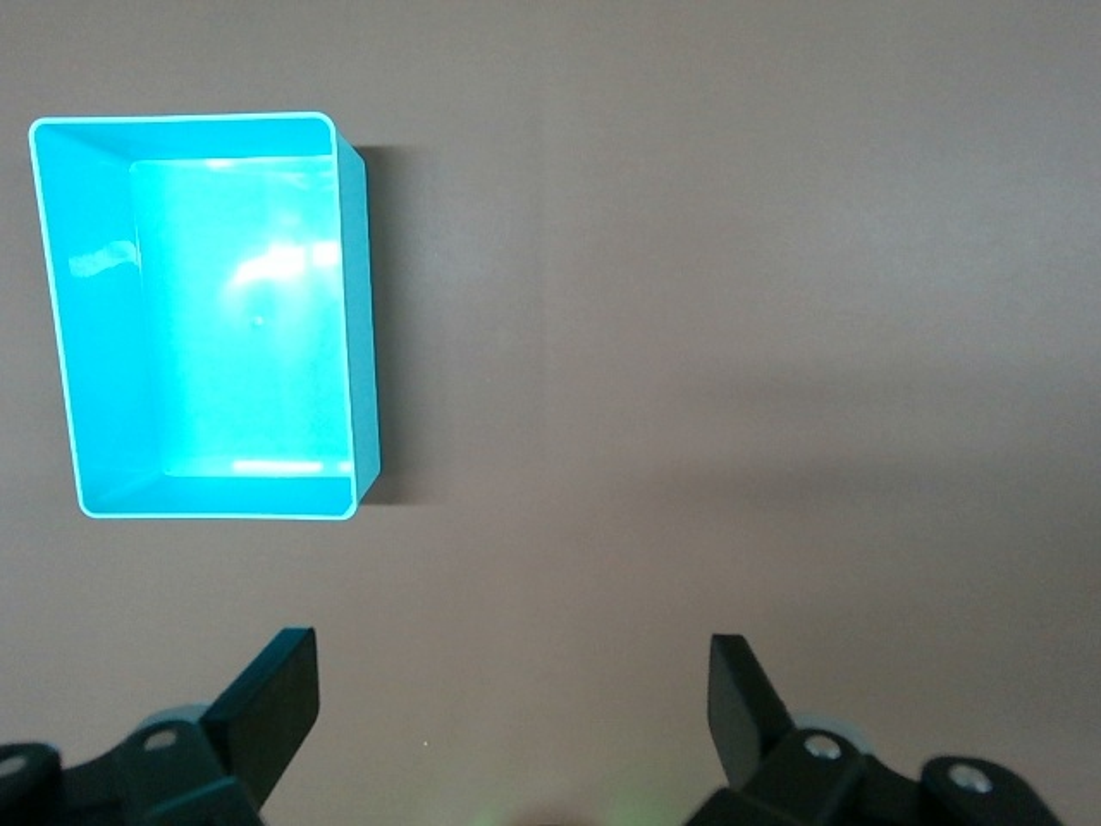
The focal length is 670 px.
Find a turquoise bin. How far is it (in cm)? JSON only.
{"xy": [203, 236], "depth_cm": 62.0}
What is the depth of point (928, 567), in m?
0.647
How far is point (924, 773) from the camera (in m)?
0.099
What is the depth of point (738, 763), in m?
0.126
